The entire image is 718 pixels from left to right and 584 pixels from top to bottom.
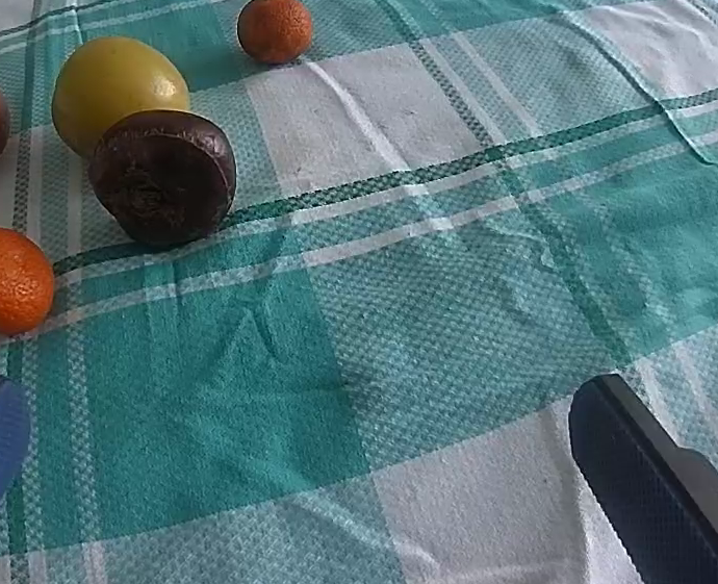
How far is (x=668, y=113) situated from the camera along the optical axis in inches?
9.35

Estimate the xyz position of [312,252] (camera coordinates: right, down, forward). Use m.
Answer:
(-0.015, -0.012, 0.202)

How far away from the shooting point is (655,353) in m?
0.179

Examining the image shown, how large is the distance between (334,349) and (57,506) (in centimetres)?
9.0

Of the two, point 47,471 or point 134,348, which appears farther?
point 134,348

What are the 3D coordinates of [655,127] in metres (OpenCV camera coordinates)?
(0.121, -0.062, 0.233)

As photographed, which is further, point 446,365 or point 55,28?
point 55,28

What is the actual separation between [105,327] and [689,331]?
18.0 cm

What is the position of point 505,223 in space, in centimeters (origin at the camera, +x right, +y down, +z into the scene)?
(4.9, -2.2, 20.8)

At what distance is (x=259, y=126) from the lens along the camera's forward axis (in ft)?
0.772

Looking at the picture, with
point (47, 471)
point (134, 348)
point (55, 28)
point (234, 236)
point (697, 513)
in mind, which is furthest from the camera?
point (55, 28)

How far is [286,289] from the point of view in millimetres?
194

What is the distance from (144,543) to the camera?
0.149m

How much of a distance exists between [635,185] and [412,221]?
0.085 m

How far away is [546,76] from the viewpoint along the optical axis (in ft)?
0.830

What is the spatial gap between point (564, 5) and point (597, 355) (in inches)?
7.63

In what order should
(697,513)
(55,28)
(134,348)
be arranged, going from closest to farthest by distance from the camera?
1. (697,513)
2. (134,348)
3. (55,28)

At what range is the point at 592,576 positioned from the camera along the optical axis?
5.65 inches

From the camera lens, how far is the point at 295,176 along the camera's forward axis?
22.0 cm

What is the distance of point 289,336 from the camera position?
7.26 inches

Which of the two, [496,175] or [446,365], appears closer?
[446,365]

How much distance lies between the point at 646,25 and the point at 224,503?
0.283 metres

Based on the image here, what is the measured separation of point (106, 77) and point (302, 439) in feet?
0.433
